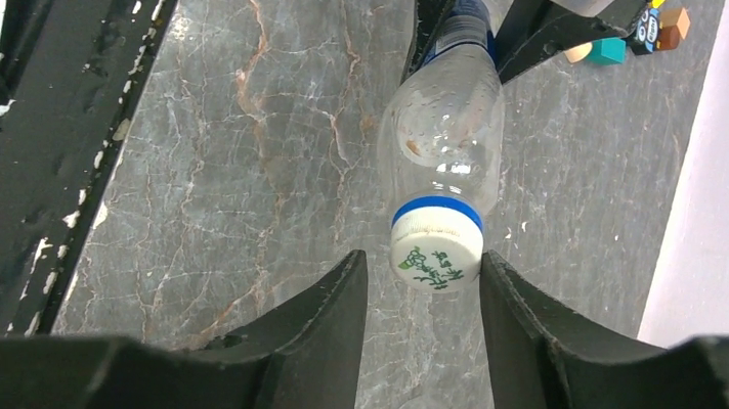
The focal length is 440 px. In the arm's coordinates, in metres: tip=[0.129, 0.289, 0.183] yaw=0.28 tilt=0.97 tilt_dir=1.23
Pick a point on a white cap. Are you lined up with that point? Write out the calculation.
White cap: pixel (437, 239)
Spot straight below the gripper: (423, 255)
Offset right in the image ≈ -0.005 m, after correcting for the viewing angle (in raw pixels, the point is right of the landing spot)
Offset up in the image ≈ 0.008 m
Image right, in the arm's axes = (cos(yaw), sin(yaw)) = (cos(0.28), sin(0.28)) = (0.961, 0.276)
Image up, in the arm's axes = (-sin(yaw), cos(yaw)) = (-0.276, 0.961)
Move = offset right × image right + offset up × image up = -0.005 × (0.961, 0.276) + 0.008 × (-0.276, 0.961) = (-0.007, 0.006) m
New position = tip + move = (0.129, 0.289) + (-0.007, 0.006) = (0.122, 0.295) m
Length of the move = √((-0.007)² + 0.006²) = 0.009 m
Lined up (within 0.02 m)? 0.009 < 0.02, so yes
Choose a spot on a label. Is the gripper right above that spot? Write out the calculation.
Label: pixel (467, 25)
Spot straight below the gripper: (423, 255)
Offset right in the image ≈ 0.062 m
Offset up in the image ≈ 0.092 m
Image right, in the arm's axes = (cos(yaw), sin(yaw)) = (cos(0.28), sin(0.28)) = (0.961, 0.276)
Image up, in the arm's axes = (-sin(yaw), cos(yaw)) = (-0.276, 0.961)
Move = offset right × image right + offset up × image up = 0.062 × (0.961, 0.276) + 0.092 × (-0.276, 0.961) = (0.034, 0.106) m
New position = tip + move = (0.129, 0.289) + (0.034, 0.106) = (0.163, 0.395) m
Length of the move = √(0.034² + 0.106²) = 0.111 m
Lined up (within 0.02 m)? 0.111 ≥ 0.02, so no
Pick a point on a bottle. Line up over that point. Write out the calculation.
Bottle: pixel (440, 132)
Spot straight below the gripper: (423, 255)
Offset right in the image ≈ 0.016 m
Offset up in the image ≈ 0.041 m
Image right, in the arm's axes = (cos(yaw), sin(yaw)) = (cos(0.28), sin(0.28)) = (0.961, 0.276)
Image up, in the arm's axes = (-sin(yaw), cos(yaw)) = (-0.276, 0.961)
Move = offset right × image right + offset up × image up = 0.016 × (0.961, 0.276) + 0.041 × (-0.276, 0.961) = (0.004, 0.044) m
New position = tip + move = (0.129, 0.289) + (0.004, 0.044) = (0.133, 0.333) m
Length of the move = √(0.004² + 0.044²) = 0.044 m
Lined up to begin with (within 0.02 m)? 0.044 ≥ 0.02, so no
